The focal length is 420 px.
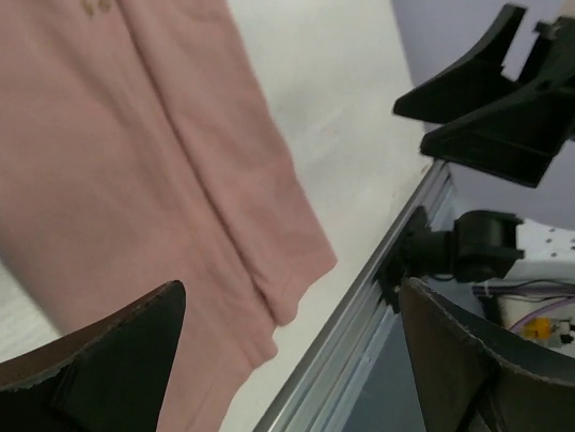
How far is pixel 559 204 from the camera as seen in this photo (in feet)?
2.429

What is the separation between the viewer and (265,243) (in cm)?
36.8

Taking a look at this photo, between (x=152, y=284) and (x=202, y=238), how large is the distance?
51mm

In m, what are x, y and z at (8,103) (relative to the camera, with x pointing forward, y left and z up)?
(0.216, 0.139, 0.056)

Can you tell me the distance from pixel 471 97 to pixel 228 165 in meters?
0.208

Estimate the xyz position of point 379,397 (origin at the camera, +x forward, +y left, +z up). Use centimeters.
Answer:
(50.5, -11.4, -22.3)

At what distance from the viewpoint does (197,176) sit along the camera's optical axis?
1.040 ft

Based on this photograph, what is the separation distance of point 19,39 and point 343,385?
0.403m

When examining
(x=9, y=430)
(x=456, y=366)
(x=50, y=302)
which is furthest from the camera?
(x=50, y=302)

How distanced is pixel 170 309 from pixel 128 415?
37 millimetres

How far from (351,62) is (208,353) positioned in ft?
1.326

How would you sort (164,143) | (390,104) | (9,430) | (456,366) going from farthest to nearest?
(390,104) > (164,143) > (456,366) > (9,430)

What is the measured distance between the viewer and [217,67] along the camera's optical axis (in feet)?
1.120

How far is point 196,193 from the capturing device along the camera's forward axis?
1.017 ft

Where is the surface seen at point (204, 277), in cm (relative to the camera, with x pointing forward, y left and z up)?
(30.7, 6.0, -4.4)

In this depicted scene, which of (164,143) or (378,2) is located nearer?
(164,143)

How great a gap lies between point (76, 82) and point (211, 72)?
0.377 feet

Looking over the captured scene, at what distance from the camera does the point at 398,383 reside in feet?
1.796

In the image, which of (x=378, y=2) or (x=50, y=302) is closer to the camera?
(x=50, y=302)

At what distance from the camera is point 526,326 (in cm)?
104.3

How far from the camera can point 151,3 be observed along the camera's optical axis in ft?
0.968

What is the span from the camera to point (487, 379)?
0.244ft

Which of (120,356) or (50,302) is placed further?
(50,302)
